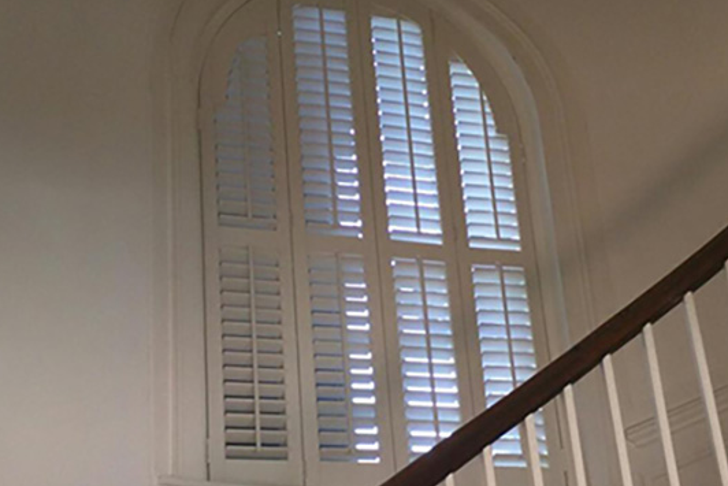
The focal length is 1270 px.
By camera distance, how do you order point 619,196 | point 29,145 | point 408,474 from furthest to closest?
point 619,196
point 29,145
point 408,474

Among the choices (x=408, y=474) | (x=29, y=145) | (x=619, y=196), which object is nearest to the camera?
(x=408, y=474)

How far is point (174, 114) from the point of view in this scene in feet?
13.9

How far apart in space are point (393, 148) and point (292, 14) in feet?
2.04

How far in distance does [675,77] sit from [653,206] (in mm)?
555

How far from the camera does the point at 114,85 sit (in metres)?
4.17

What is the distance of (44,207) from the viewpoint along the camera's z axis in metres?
3.87

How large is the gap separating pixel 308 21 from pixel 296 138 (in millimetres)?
517

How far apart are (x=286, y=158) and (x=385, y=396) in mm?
895

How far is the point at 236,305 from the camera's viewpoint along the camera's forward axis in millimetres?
4090

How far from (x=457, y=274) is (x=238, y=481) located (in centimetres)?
111

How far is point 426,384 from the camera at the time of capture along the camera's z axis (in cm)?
423

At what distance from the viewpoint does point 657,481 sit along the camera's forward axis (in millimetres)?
4222

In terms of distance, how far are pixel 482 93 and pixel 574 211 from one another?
594mm

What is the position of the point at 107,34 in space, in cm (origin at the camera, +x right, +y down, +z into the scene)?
(-85, -68, 423)

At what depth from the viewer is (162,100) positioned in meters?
4.23

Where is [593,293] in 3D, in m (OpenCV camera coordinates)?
(0.81, 0.18, 4.49)

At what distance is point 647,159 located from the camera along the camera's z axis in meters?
4.72

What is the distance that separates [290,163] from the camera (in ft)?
14.4

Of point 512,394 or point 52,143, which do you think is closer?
point 512,394

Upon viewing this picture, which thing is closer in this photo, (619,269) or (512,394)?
(512,394)

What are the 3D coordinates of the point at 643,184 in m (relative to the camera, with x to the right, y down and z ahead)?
(1.03, -0.22, 4.68)

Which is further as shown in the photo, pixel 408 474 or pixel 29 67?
pixel 29 67
